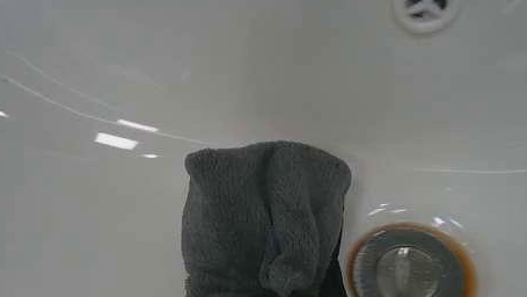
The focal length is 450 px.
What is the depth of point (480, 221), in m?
0.246
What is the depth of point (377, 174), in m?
0.265
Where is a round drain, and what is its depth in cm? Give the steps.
Position in the image: (425, 0)
Opposite edges: (394, 2), (459, 2)
Size in pixels = 459 - 394 = 65 px
Physical size ≈ 2.9 cm
Distance from the camera = focal length × physical size / size in pixels = 450 × 2.9 / 65 = 20.1 cm
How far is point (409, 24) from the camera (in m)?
0.215
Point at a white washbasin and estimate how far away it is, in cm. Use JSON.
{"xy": [217, 31], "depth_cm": 23.8}
